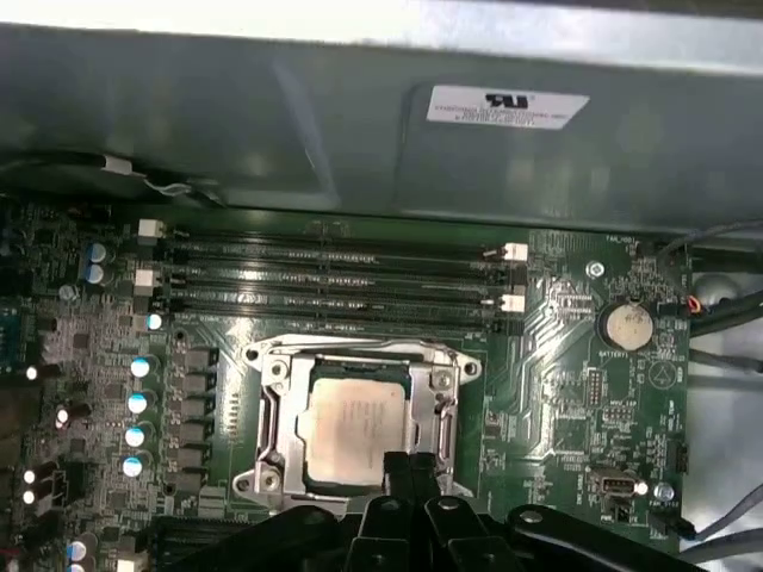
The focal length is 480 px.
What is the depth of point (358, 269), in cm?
20.3
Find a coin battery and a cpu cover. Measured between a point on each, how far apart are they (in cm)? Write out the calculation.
Coin battery: at (624, 323), depth ≈ 19.9 cm
Cpu cover: at (347, 354), depth ≈ 20.1 cm
Offset in the image plane ≈ 11.8 cm
Depth offset = 20.1 - 19.9 = 0.2 cm
Distance = sqrt(offset in the image plane^2 + depth offset^2) = sqrt(11.8^2 + 0.2^2) = 11.8 cm
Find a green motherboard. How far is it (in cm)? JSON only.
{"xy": [572, 393], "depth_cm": 20.4}
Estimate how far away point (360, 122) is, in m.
0.110
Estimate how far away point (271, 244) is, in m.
0.204
